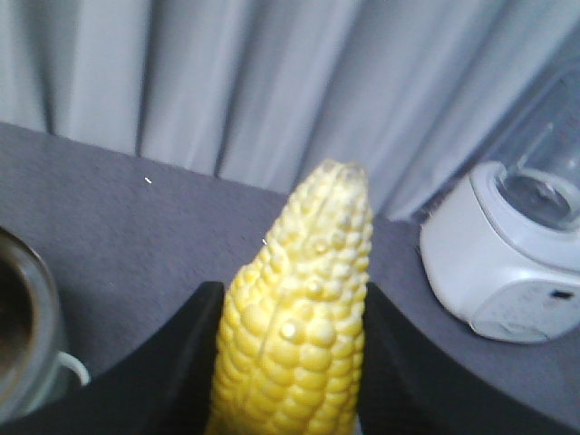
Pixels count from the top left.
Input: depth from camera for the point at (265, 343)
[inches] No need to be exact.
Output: 4
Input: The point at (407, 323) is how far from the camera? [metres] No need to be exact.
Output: 0.10
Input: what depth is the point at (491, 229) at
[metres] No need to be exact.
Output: 0.56
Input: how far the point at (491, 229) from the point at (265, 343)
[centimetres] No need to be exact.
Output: 53
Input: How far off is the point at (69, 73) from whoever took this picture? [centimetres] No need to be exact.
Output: 63
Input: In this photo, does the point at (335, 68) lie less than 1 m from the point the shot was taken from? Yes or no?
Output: yes
